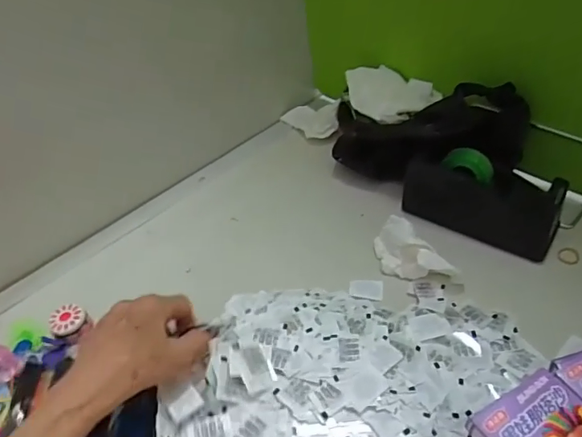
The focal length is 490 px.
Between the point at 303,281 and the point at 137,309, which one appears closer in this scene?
the point at 137,309

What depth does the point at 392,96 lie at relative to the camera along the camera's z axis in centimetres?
54.6

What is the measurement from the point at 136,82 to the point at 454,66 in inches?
17.26

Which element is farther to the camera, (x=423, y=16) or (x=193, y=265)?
(x=423, y=16)

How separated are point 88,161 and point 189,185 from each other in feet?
0.39

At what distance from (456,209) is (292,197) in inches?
7.41

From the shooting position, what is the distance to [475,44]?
684 mm

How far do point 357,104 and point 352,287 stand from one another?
8.67 inches

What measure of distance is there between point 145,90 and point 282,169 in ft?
0.64

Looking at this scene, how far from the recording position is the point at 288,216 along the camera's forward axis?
1.837 ft

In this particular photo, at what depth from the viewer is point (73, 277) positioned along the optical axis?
515 millimetres

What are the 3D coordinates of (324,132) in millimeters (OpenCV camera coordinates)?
(43, -111, 627)

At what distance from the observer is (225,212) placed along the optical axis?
0.57 m

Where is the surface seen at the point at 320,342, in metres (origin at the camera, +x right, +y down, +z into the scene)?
(0.024, 0.101, 0.399)

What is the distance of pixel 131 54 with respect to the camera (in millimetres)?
596

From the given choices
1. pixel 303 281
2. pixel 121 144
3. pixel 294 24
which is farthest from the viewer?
pixel 294 24

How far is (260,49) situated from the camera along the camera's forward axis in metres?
0.65

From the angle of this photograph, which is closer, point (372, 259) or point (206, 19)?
point (372, 259)

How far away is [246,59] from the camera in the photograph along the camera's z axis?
0.64m

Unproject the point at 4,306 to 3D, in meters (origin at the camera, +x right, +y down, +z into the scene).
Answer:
(-0.285, 0.088, 0.495)

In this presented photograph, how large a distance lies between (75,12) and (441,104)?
0.42 m

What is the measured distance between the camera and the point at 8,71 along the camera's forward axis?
52.5 centimetres

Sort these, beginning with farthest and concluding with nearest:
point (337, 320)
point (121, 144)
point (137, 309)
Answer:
point (121, 144) → point (337, 320) → point (137, 309)
